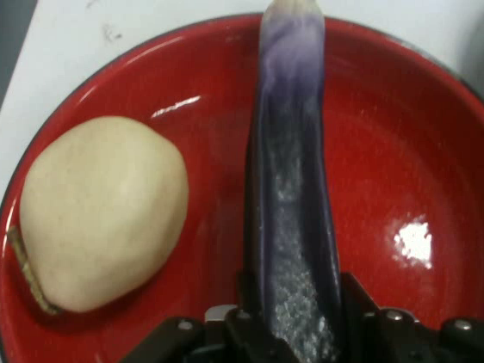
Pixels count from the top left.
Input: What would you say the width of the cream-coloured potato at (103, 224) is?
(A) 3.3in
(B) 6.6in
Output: A
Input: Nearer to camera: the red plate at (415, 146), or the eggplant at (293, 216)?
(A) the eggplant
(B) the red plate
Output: A
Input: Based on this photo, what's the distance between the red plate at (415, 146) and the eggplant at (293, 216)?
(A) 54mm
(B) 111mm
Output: B
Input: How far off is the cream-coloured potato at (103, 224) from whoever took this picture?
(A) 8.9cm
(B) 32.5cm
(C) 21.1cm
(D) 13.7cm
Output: C
